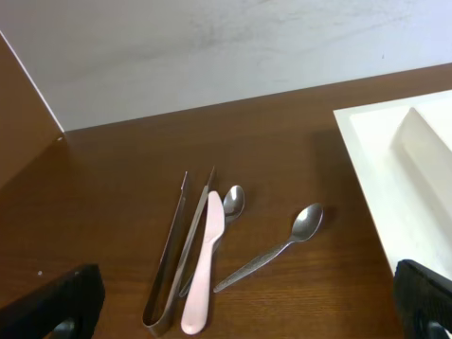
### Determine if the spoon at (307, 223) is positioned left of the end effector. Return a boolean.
false

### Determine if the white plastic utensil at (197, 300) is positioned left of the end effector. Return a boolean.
true

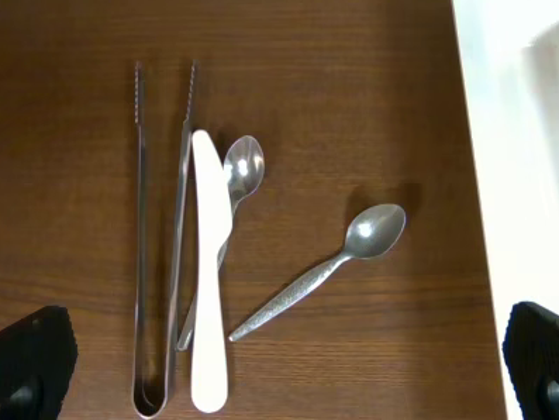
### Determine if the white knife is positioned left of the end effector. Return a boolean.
true

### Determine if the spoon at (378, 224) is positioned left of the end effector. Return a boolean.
false

